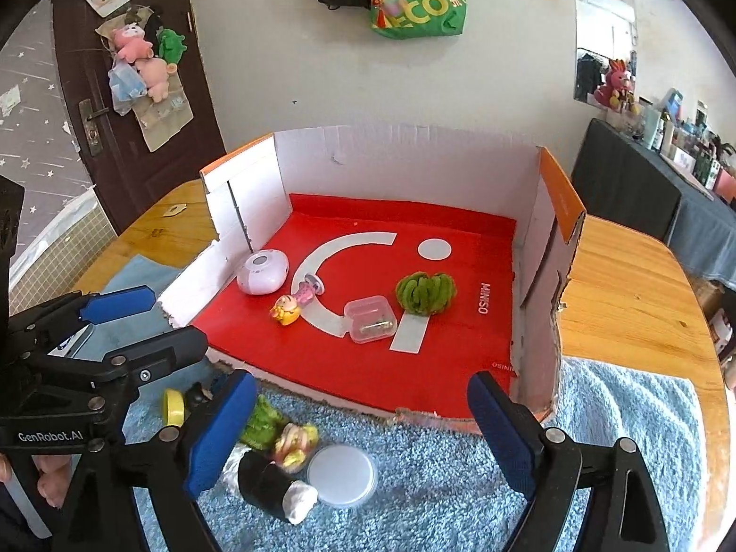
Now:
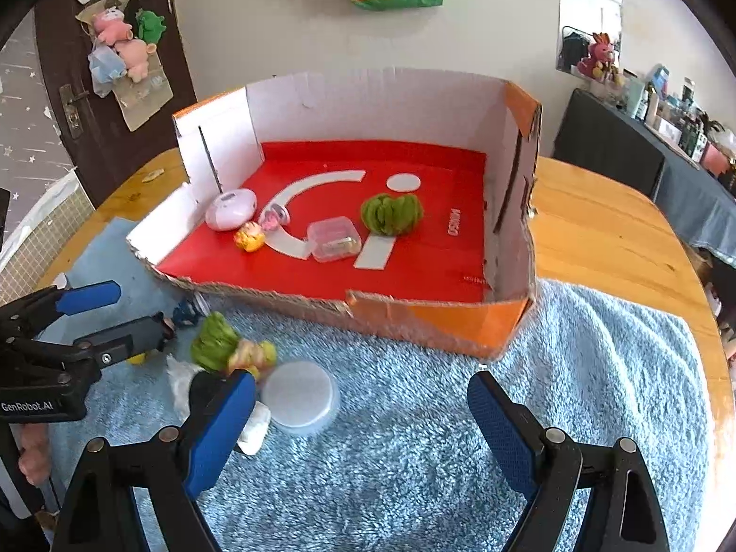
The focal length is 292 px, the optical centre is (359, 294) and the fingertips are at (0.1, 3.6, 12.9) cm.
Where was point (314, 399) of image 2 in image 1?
[355, 480]
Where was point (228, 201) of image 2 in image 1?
[260, 265]
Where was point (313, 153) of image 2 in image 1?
[342, 210]
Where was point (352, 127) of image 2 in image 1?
[383, 186]
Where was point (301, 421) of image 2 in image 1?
[344, 499]
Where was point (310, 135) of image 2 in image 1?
[340, 190]
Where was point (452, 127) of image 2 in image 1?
[483, 191]
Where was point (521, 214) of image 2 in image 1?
[551, 309]
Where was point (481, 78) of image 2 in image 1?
[515, 142]
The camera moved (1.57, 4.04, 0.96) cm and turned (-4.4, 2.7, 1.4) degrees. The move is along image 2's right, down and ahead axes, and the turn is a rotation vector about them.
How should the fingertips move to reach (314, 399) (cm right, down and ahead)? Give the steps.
Same point in image 1: (355, 480)
Lens distortion: too large to triangulate
Estimated depth ~ 13.1 cm
Right of the camera ~ -2.2 cm
Down from the camera ~ 5.0 cm
Offset = (right, down, depth) - fingertips = (-2.2, 5.0, 13.1) - (0.1, 3.6, 12.9) = (-2.3, 1.4, 0.2) cm
Between the fingers? maybe
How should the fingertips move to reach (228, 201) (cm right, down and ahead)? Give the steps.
Same point in image 1: (260, 265)
Lens distortion: too large to triangulate
Estimated depth ~ 22.7 cm
Right of the camera ~ -11.5 cm
Down from the camera ~ -8.2 cm
Offset = (right, down, depth) - fingertips = (-11.5, -8.2, 22.7) - (0.1, 3.6, 12.9) = (-11.6, -11.8, 9.8) cm
Between the fingers? no
